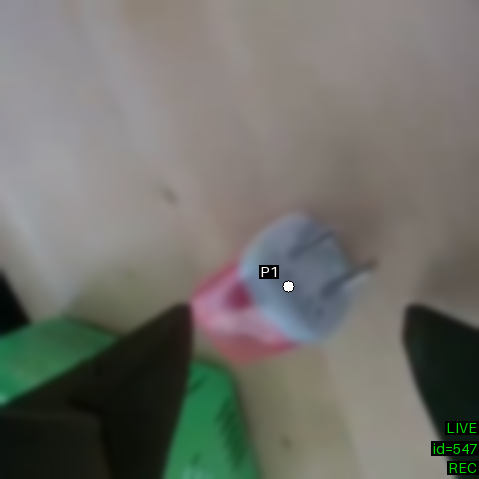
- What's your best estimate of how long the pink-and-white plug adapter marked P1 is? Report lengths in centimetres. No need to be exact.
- Around 4 centimeters.
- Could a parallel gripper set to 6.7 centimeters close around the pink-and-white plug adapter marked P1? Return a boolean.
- True
